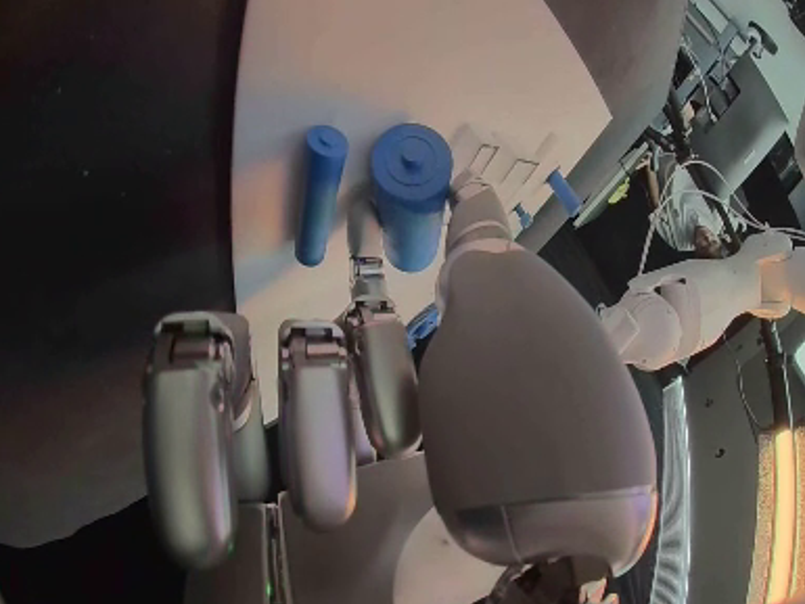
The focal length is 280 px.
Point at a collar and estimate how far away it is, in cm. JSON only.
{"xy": [412, 191], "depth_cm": 10.8}
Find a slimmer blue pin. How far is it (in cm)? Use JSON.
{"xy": [320, 191], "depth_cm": 8.9}
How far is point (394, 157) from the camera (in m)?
0.108
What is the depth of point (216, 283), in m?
0.108
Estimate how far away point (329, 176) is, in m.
0.086
